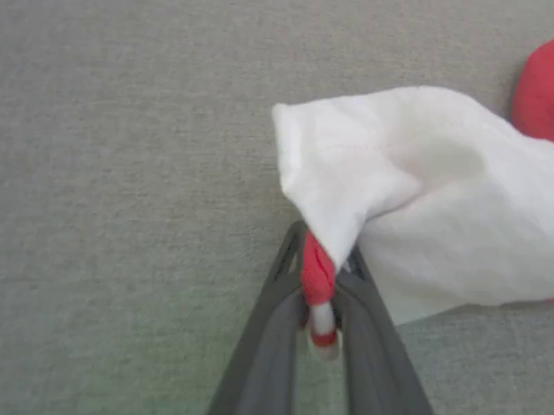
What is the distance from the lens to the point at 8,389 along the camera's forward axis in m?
0.099

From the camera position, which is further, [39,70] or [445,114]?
[39,70]

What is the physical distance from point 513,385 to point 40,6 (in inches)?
10.69

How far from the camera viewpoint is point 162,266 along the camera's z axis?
117mm

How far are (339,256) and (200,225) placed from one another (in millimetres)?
61

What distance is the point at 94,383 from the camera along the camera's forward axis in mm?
101

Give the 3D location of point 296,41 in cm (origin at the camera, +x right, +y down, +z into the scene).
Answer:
(1.1, -9.0, 18.0)

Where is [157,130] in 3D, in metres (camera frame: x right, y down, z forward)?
(-0.049, -0.032, 0.142)

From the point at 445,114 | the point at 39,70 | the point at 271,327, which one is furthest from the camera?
the point at 39,70

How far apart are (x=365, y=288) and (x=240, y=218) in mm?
64

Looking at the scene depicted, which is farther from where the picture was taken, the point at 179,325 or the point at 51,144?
the point at 51,144

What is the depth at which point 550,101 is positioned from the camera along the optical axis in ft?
0.531

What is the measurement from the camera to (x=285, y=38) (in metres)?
0.181

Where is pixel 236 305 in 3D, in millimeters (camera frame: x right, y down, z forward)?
(-13, 33, 114)

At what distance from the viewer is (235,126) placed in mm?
147

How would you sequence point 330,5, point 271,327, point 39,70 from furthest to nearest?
point 330,5, point 39,70, point 271,327

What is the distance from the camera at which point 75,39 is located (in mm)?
165

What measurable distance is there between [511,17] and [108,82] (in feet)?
0.899

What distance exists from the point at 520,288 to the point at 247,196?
3.76 inches

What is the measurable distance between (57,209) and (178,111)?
6.0 centimetres

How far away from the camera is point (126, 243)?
4.71 inches

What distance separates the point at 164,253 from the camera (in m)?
0.119

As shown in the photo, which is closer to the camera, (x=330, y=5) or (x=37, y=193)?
(x=37, y=193)
